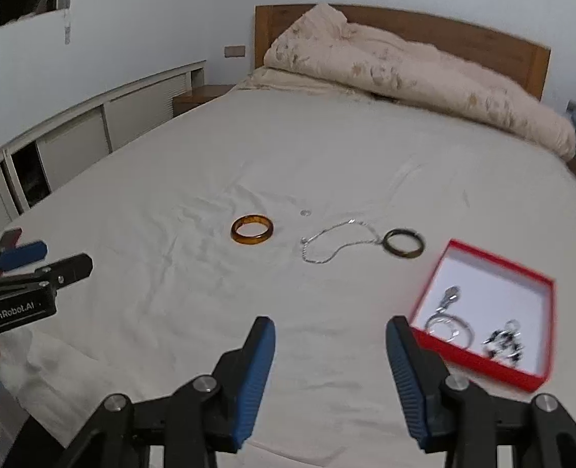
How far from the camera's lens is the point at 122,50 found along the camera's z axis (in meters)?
1.321

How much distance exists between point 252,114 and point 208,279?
895mm

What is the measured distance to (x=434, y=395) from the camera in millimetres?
69

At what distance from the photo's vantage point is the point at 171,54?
5.531ft

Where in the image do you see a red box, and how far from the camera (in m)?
[488,370], 0.297 m

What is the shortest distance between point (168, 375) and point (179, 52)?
2.051 meters

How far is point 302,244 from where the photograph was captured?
1.727 ft

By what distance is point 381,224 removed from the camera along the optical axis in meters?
0.569

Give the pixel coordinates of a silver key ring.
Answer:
(446, 322)

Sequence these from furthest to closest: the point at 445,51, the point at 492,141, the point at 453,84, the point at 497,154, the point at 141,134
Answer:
the point at 141,134, the point at 445,51, the point at 453,84, the point at 492,141, the point at 497,154

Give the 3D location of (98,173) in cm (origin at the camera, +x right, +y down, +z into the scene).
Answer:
(-58.6, -18.5, 81.9)

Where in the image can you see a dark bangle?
(403, 244)

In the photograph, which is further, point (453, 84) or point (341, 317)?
point (453, 84)

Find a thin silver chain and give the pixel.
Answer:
[335, 242]

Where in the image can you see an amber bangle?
[252, 229]

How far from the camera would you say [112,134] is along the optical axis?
4.938ft

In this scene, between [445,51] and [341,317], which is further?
[445,51]

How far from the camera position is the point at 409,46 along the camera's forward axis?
1354 mm

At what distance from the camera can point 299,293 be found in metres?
0.440

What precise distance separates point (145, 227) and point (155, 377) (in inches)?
13.17

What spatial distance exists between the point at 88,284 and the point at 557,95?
7.561 ft

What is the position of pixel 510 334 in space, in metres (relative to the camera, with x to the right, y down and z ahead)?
(0.306, 0.141, 0.341)
